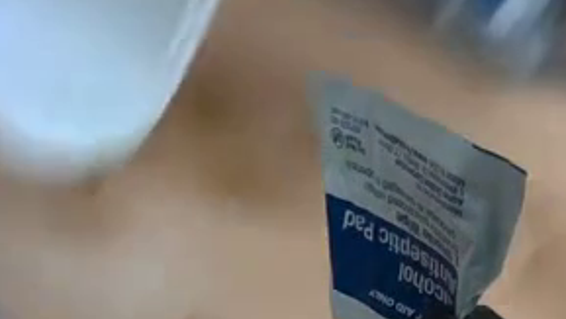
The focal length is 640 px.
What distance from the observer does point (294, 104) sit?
0.250 m

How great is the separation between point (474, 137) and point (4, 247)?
182mm

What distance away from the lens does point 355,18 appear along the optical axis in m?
0.250

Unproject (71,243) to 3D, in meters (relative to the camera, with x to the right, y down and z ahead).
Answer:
(-0.076, 0.032, 0.253)

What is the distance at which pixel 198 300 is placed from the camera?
0.258 m

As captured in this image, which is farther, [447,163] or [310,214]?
[310,214]

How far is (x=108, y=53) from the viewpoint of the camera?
240 millimetres

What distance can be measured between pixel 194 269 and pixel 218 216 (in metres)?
0.023

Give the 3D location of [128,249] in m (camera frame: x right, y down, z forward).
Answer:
(-0.057, 0.034, 0.255)

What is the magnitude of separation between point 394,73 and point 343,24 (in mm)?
27

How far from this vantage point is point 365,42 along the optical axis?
252mm

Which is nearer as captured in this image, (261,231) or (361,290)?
(361,290)

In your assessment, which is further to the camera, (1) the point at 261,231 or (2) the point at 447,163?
(1) the point at 261,231

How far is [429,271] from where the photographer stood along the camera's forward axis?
12.1 centimetres

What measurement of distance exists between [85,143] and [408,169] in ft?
0.278

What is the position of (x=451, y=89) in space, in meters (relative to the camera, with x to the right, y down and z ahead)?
(0.068, -0.029, 0.259)

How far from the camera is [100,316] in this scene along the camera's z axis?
0.844ft

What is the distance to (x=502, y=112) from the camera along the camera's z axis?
0.264 metres

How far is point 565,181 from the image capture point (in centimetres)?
27.2

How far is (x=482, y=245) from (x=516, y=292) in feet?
0.575

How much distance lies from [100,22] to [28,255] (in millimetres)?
87
